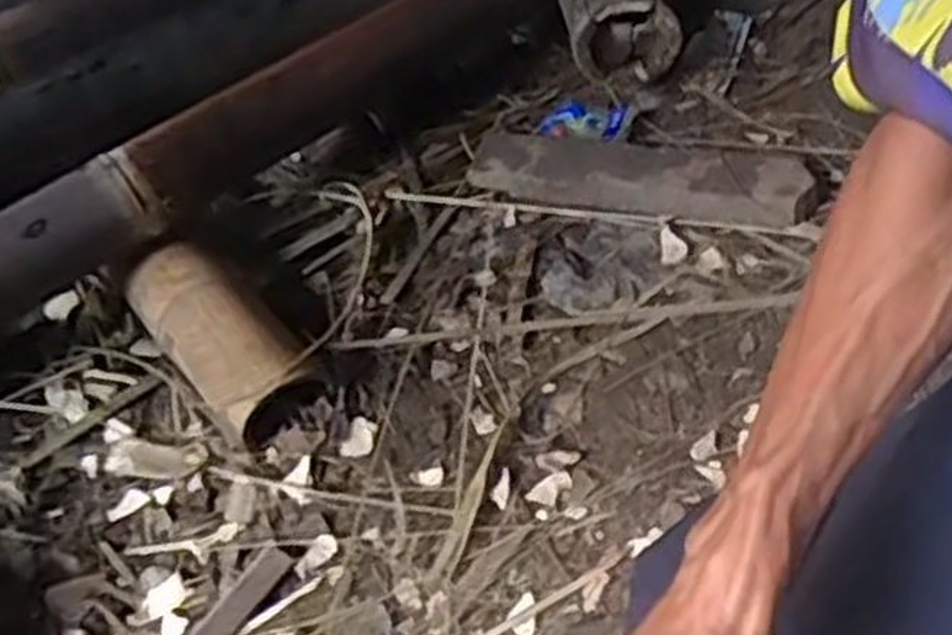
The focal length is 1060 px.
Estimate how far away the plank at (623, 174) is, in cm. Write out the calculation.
Opposite edges: (470, 166), (817, 194)
Actual size ≈ 30.1 cm
Size in the image = √((817 − 470)² + (194 − 166)²) = 348 px
Depth = focal length × actual size / size in the image = 1060 × 30.1 / 348 = 91.7 cm
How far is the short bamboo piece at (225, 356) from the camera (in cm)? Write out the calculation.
Opposite edges: (154, 249), (292, 416)
Actual size ≈ 16.1 cm
Size in the image = √((292 − 154)² + (416 − 249)²) = 217 px
Depth = focal length × actual size / size in the image = 1060 × 16.1 / 217 = 78.6 cm
